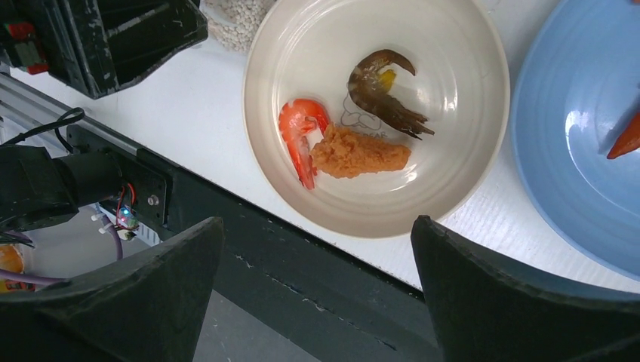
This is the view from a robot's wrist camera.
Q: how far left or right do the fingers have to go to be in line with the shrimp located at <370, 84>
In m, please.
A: Estimate: 0.037 metres to the right.
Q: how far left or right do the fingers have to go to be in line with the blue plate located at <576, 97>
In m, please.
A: Estimate: 0.154 metres to the right.
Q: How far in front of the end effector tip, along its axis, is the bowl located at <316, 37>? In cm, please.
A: It's 16.8 centimetres.
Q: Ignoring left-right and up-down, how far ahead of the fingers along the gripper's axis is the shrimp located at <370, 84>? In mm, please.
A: Estimated 127 millimetres.
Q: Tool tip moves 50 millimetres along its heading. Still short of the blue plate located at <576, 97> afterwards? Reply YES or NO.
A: YES
